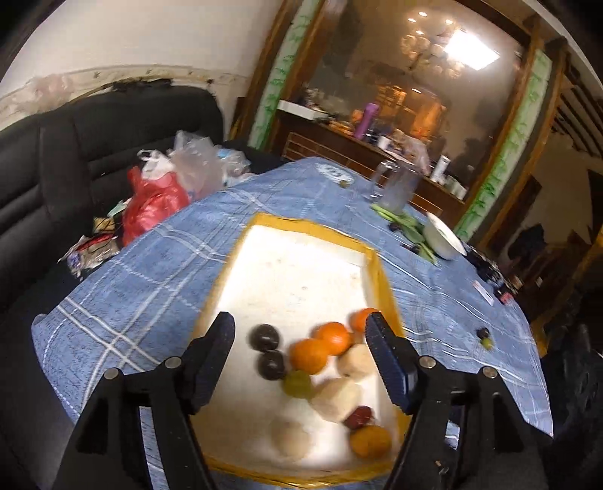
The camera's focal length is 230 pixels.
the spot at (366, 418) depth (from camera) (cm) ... 16
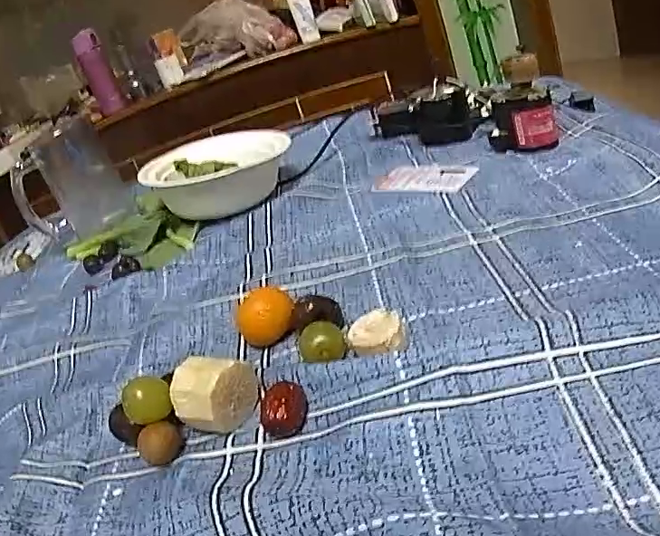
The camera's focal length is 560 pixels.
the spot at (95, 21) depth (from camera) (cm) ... 128
